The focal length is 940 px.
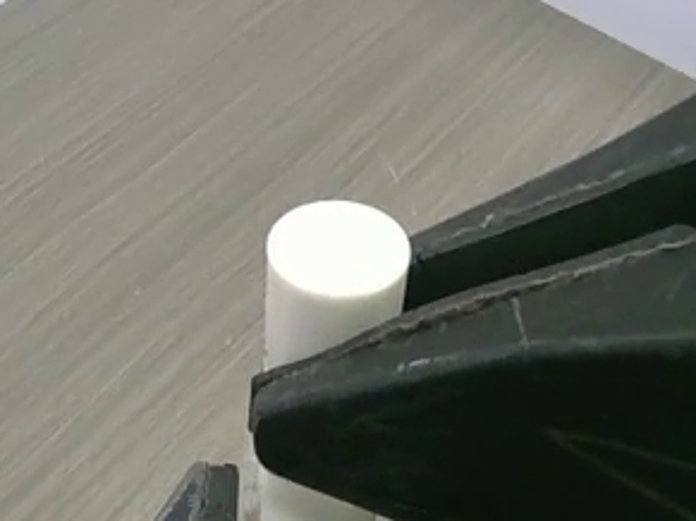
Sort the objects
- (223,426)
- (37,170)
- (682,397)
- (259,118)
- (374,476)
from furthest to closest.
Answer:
(259,118)
(37,170)
(223,426)
(374,476)
(682,397)

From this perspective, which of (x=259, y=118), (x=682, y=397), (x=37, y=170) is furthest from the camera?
(x=259, y=118)

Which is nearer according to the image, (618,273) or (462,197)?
(618,273)

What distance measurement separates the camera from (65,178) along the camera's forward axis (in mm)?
601

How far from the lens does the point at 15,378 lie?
0.501 m

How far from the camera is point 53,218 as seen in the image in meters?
0.579

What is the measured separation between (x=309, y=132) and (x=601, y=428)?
58.3 cm

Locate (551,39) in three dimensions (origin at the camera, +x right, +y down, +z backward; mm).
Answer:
(155, -167, -746)

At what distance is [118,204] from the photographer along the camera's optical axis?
1.940ft

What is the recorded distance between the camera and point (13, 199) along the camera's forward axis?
58.6 cm

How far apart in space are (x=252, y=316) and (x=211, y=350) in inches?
1.31

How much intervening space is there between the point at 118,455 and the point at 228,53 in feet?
1.093

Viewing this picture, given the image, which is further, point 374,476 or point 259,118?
point 259,118

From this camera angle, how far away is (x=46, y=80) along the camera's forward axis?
0.661 meters

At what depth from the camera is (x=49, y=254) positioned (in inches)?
22.04

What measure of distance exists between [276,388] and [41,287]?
471 millimetres

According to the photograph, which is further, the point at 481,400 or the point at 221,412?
the point at 221,412

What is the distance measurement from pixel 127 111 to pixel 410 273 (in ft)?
1.872

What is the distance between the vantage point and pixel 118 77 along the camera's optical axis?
670 mm

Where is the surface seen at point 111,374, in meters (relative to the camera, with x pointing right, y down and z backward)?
(-0.130, 0.062, -0.509)

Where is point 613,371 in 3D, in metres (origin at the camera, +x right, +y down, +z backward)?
(0.021, 0.009, -0.073)

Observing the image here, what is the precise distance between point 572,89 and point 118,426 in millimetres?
418

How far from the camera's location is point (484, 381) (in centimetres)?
8.3
